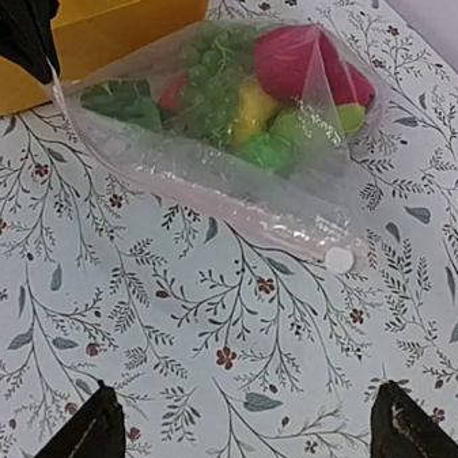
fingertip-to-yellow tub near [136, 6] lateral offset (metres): left by 0.097
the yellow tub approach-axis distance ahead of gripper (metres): 0.378
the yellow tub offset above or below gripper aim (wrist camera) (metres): up by 0.051
